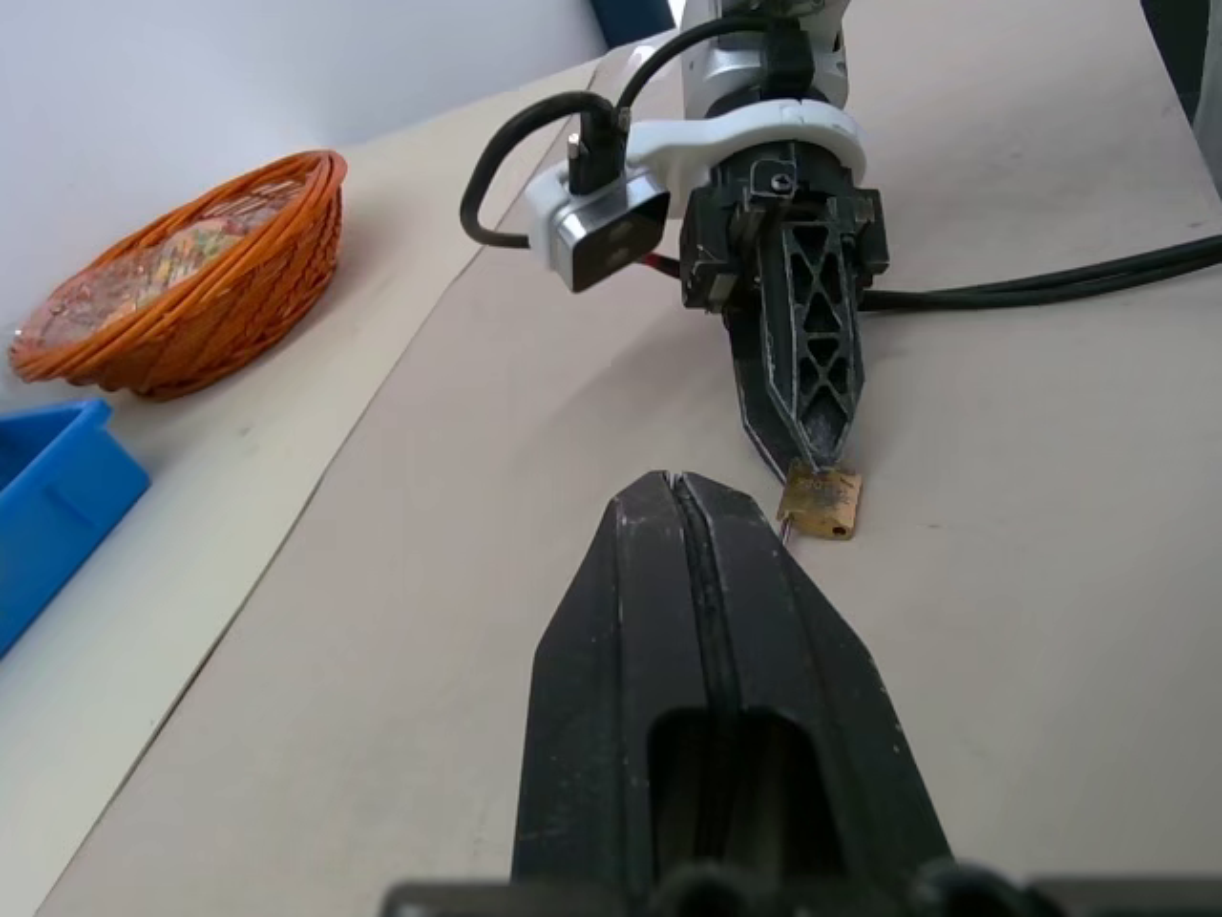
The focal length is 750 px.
How far off is the lock from whoever took this picture? Roughly is fine.
Estimated at 225 millimeters.

What gripper opening do I need for the lock? Roughly is fine.
Maybe 22 millimeters.

